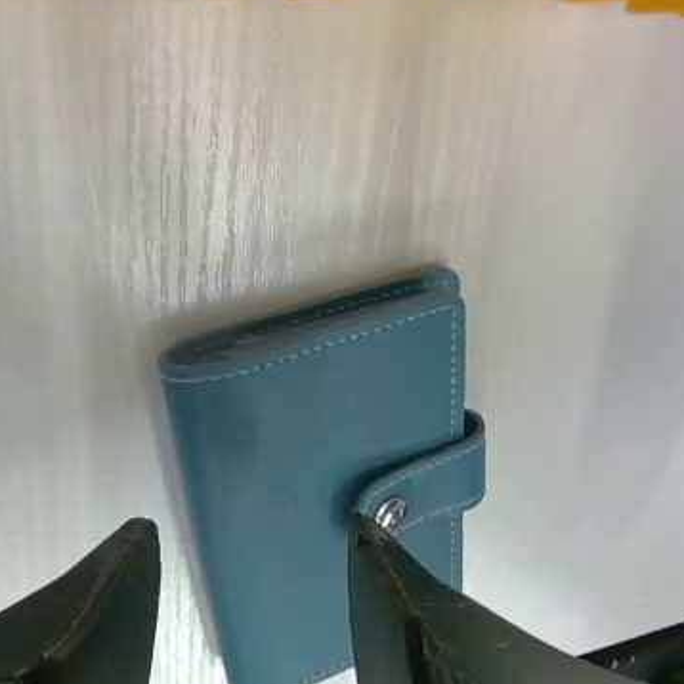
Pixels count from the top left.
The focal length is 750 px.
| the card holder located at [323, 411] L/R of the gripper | Right |
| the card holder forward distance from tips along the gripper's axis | 3.5 centimeters |
